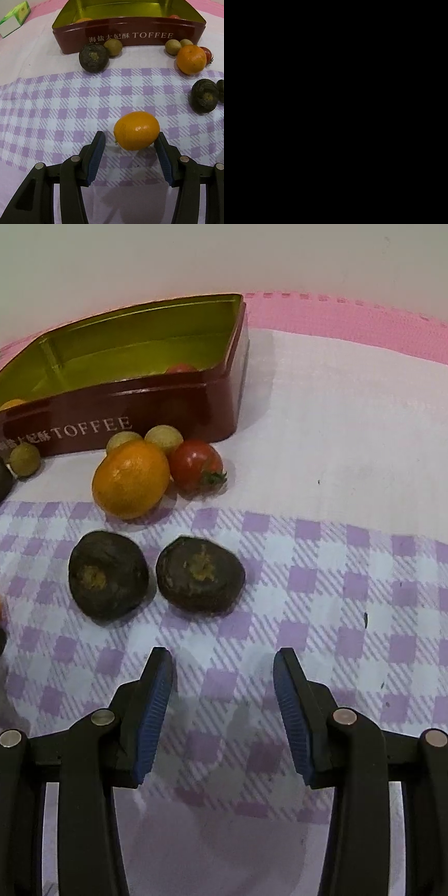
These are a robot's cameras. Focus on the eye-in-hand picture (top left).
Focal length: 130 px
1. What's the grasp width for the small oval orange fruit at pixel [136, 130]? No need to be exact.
4 cm
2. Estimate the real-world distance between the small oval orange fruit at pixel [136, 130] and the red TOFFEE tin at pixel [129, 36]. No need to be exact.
13 cm
